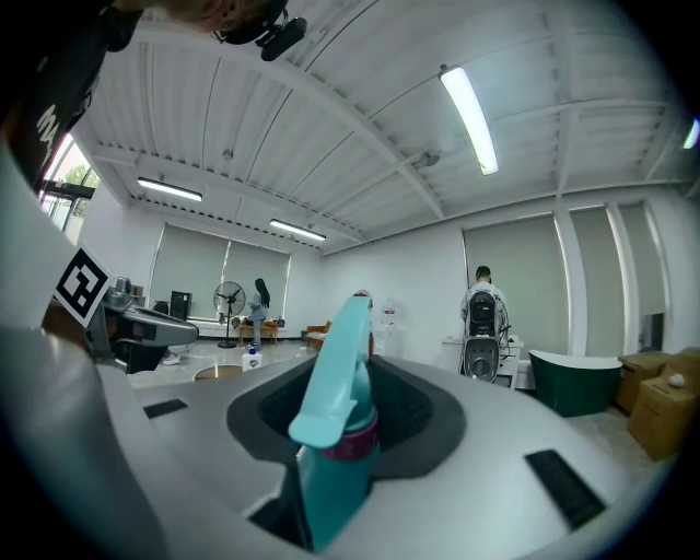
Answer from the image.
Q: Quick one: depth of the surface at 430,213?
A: Approx. 8.5ft
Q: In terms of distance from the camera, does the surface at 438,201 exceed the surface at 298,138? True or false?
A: True
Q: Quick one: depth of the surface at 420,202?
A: Approx. 8.0ft
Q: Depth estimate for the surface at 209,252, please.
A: Approx. 10.4ft
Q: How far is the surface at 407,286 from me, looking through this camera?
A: Approx. 9.6ft
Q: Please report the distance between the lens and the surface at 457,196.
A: Approx. 6.9ft
